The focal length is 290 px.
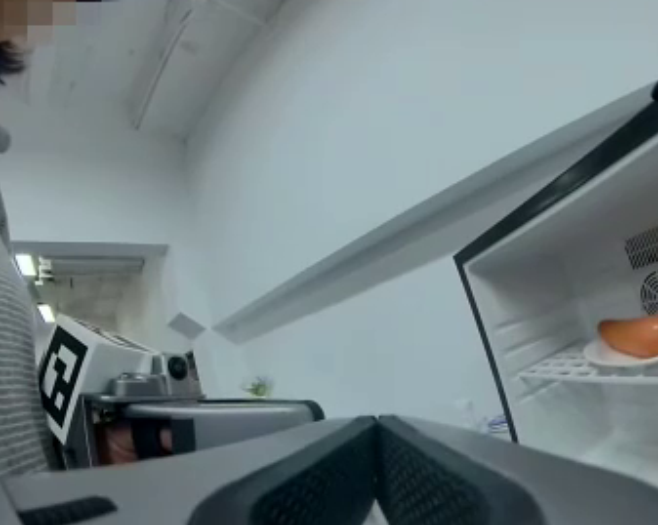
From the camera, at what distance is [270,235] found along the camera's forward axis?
4.424 ft

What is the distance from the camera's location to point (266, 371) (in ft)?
5.321

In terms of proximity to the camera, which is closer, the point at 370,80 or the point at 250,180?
the point at 370,80

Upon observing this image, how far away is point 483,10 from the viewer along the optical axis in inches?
25.57

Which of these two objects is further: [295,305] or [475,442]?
[295,305]

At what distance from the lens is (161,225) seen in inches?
72.90

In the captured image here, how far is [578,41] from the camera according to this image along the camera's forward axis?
48.4 cm

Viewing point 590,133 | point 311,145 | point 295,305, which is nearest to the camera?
point 590,133

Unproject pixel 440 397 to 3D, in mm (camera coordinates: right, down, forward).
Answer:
(371, 461, 899)

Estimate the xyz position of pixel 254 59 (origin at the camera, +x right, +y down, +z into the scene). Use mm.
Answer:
(-435, -1122, 1472)

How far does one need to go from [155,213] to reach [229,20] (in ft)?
4.110

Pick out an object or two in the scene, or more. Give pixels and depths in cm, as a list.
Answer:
- open fridge (565,272): 43.6 cm

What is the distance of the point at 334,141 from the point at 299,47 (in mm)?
581

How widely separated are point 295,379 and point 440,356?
0.815 metres

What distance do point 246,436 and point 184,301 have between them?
1884 millimetres

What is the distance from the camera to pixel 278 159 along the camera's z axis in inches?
51.40

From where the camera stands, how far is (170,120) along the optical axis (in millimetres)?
1932

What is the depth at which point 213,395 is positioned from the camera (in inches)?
70.93
